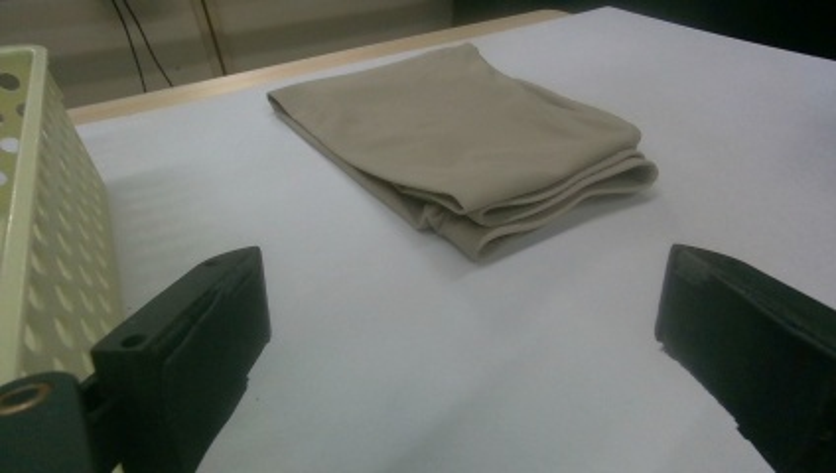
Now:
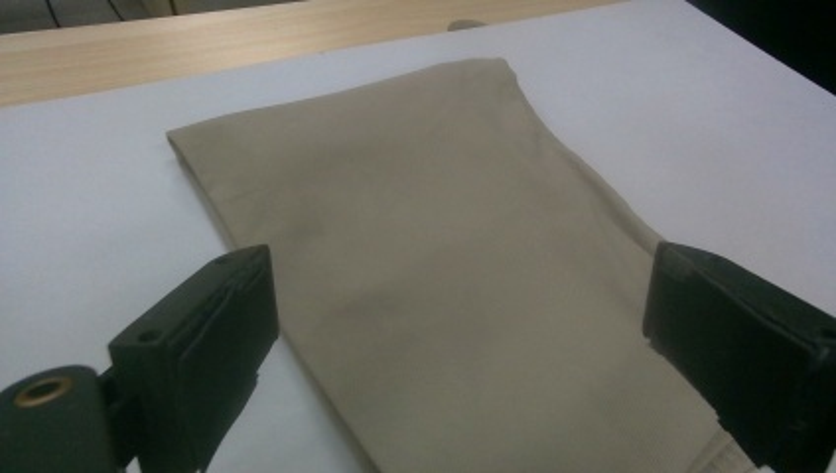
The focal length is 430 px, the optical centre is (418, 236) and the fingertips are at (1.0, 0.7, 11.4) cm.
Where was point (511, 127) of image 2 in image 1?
[478, 73]
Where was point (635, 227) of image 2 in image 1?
[561, 101]
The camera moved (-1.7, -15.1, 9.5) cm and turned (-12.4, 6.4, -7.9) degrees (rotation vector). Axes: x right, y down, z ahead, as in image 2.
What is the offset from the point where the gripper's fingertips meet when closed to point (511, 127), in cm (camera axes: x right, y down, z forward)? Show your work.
Same point in image 1: (478, 73)
Lens distortion: small
Corrected for the turn = (478, 73) rotated by (12.4, -6.4, 7.9) degrees = (464, -34)
Disparity in y = -34 - 127 = -161 px
Pixels from centre = -34 - 236 = -270 px
Depth = (focal length · move down - pixels from centre · move ahead) / disparity = (430 · (-15.1) - (-270) · 9.5) / (-161) = (-6493 - (-2565)) / (-161) = -3928 / (-161) = 24.4 cm
Right of the camera = (x - centre x) · depth / focal length = (511 - 418) · 24.4 / 430 = 5.3 cm
Down from the camera = (y - centre y) · depth / focal length = (127 - 236) · 24.4 / 430 = -6.2 cm
From the fingertips = (right, down, depth) - fingertips = (5.3, -6.2, 24.4) - (1.0, 0.7, 11.4) = (4.3, -6.9, 13.0) cm
Between the fingers? no
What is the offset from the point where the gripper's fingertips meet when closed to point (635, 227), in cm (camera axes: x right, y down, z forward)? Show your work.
Same point in image 1: (561, 101)
Lens distortion: small
Corrected for the turn = (561, 101) rotated by (12.4, -6.4, 7.9) degrees = (544, 16)
Disparity in y = 16 - 227 = -211 px
Pixels from centre = 16 - 236 = -220 px
Depth = (focal length · move down - pixels from centre · move ahead) / disparity = (430 · (-15.1) - (-220) · 9.5) / (-211) = (-6493 - (-2090)) / (-211) = -4403 / (-211) = 20.9 cm
Right of the camera ≈ 10.7 cm
Down from the camera ≈ -0.4 cm
From the fingertips = (right, down, depth) - fingertips = (10.7, -0.4, 20.9) - (1.0, 0.7, 11.4) = (9.7, -1.1, 9.5) cm
Between the fingers? no
